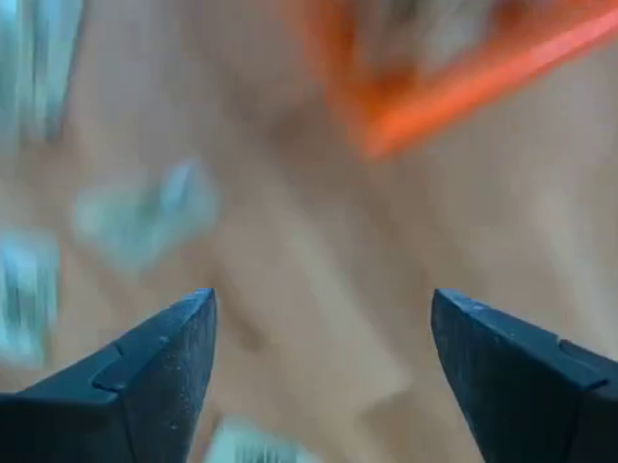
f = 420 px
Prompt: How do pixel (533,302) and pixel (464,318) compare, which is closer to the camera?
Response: That would be pixel (464,318).

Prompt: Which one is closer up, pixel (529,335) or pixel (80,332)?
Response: Pixel (529,335), it seems.

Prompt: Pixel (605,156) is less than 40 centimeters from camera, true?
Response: yes

